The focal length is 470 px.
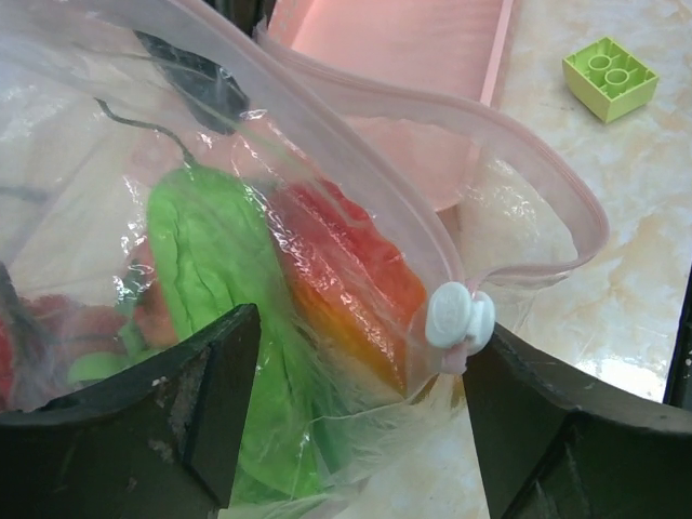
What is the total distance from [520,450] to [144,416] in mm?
66

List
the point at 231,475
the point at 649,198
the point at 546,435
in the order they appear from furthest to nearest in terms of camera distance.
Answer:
the point at 649,198, the point at 231,475, the point at 546,435

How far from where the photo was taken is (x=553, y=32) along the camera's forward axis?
0.337m

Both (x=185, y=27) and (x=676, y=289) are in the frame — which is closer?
(x=185, y=27)

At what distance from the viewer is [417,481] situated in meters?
0.230

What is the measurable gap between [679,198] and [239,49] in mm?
251

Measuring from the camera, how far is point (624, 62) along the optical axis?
0.285 metres

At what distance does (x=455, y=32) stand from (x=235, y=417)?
1.139ft

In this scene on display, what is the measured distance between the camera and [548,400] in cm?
8.0

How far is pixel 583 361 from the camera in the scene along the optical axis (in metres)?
0.232

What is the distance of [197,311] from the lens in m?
0.152

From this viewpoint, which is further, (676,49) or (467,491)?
(676,49)

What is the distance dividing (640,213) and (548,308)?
0.077 metres

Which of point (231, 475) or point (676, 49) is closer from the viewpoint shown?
point (231, 475)

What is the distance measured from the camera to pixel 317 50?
40.9 centimetres

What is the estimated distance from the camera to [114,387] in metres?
0.083

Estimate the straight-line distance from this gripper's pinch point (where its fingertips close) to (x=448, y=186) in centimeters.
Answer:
16.6

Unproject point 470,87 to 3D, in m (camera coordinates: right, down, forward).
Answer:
(0.090, -0.124, 0.334)

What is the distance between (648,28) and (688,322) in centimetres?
21.3

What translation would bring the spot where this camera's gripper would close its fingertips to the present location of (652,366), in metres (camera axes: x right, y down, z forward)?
(0.146, 0.032, 0.073)

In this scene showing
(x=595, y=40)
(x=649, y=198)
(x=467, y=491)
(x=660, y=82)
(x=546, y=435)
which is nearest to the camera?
(x=546, y=435)

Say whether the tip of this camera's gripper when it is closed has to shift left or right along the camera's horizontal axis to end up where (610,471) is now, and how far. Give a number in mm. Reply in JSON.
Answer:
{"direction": "right", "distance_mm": 30}

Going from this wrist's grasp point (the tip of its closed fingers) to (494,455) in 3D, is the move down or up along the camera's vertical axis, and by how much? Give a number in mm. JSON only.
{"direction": "down", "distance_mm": 24}

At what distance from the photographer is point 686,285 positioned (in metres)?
0.233

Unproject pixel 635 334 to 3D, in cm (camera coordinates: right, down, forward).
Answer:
(14.5, 3.8, 23.0)

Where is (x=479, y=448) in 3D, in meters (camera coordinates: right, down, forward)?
(0.033, 0.047, 0.114)

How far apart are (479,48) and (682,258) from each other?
208mm
